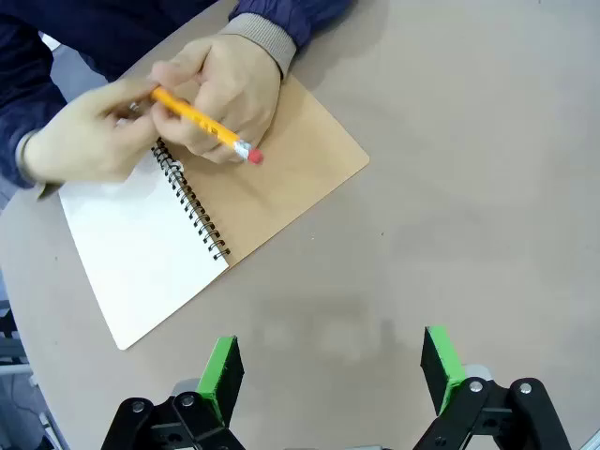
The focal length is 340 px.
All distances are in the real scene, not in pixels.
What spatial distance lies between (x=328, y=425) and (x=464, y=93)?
291 millimetres

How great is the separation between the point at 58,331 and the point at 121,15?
14.95 inches

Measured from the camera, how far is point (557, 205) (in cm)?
21.7

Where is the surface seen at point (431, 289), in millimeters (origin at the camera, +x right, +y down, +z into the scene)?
(96, 43, 231)

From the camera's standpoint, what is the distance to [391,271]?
0.787 feet

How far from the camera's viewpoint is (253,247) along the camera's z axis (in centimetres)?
26.5

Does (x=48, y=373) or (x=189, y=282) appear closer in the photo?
(x=189, y=282)

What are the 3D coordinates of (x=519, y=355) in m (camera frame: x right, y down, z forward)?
(0.167, 0.096, 0.207)

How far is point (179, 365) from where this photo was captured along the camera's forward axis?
0.263 m

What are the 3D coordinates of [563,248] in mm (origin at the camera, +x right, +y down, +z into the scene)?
(210, 15, 211)

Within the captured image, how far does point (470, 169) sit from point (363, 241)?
0.336 feet

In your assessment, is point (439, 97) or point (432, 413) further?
point (439, 97)

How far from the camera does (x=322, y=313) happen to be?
246 mm

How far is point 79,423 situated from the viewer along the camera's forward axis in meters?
0.278

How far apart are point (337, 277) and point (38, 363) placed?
1.224 ft

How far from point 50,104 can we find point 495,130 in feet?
1.428

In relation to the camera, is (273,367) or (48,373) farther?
(48,373)

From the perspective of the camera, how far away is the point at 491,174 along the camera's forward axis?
0.234m

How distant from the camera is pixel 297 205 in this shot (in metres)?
0.263

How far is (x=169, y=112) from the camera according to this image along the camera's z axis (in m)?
0.216

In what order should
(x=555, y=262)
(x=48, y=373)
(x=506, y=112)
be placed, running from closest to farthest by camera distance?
(x=555, y=262)
(x=506, y=112)
(x=48, y=373)

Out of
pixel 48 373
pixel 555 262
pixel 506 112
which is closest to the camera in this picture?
pixel 555 262

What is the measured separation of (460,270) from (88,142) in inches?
11.56
